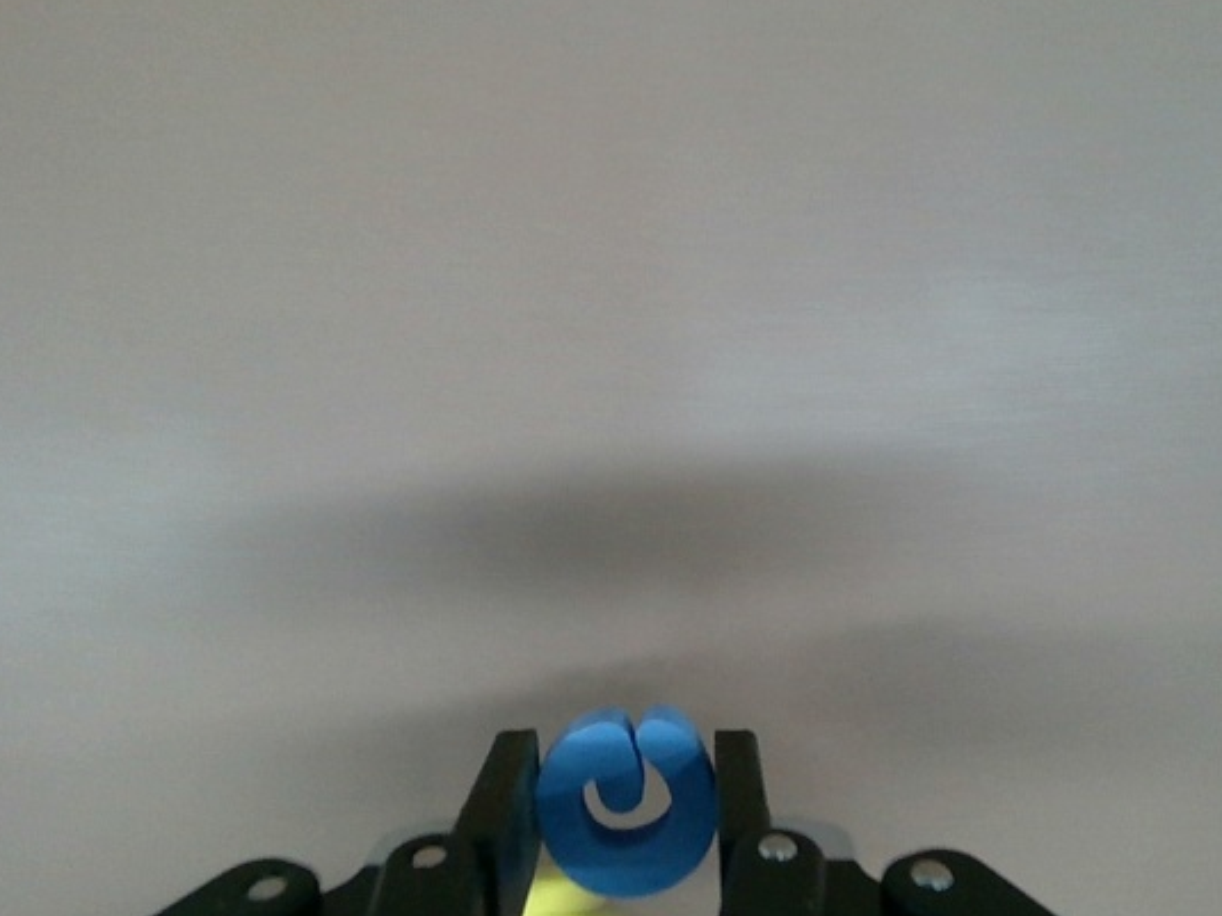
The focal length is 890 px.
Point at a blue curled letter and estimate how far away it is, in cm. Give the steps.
Pixel: (611, 860)
Edge pixels: (622, 713), (631, 895)
Span in pixels = √((631 − 622)² + (895 − 713)²) = 182 px
True span ≈ 3.1 cm
Depth = focal length × true span / span in pixels = 890 × 3.1 / 182 = 15.2 cm
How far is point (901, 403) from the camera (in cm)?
21.2
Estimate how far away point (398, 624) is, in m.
0.226
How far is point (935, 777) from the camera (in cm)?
21.1
